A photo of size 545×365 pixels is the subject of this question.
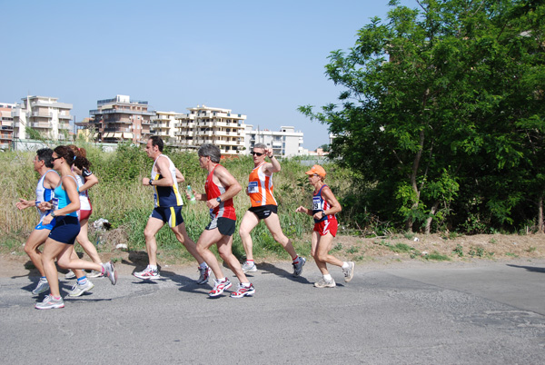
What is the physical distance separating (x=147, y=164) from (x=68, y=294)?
8.76 m

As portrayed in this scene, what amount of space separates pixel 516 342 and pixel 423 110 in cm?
681

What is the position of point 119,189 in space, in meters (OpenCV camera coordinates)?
(-3.80, 0.17, 11.77)

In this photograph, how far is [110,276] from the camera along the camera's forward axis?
610cm

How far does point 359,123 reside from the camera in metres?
11.1

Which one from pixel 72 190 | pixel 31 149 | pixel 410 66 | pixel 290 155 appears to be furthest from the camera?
pixel 290 155

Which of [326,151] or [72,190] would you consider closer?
[72,190]

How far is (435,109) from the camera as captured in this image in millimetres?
10703

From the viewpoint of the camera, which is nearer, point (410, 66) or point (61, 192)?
point (61, 192)

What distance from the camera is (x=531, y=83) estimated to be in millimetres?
10156

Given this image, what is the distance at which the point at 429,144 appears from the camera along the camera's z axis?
1144 cm

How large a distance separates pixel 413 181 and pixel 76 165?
7597mm

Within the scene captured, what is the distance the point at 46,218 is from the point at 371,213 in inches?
331

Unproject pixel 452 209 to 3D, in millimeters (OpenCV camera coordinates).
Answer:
(4711, 700, 12391)

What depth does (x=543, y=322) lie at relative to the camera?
5527 mm

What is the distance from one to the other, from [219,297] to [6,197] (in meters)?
6.60

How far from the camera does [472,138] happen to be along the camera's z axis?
1067 cm

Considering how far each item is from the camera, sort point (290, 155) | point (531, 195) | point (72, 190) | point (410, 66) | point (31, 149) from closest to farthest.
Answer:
1. point (72, 190)
2. point (410, 66)
3. point (531, 195)
4. point (31, 149)
5. point (290, 155)

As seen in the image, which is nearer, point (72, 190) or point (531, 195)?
point (72, 190)

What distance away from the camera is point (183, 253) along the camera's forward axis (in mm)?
8461

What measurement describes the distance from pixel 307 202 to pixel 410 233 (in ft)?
9.58

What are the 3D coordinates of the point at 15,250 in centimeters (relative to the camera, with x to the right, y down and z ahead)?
(-450, 119, 832)

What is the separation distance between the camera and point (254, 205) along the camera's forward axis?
298 inches
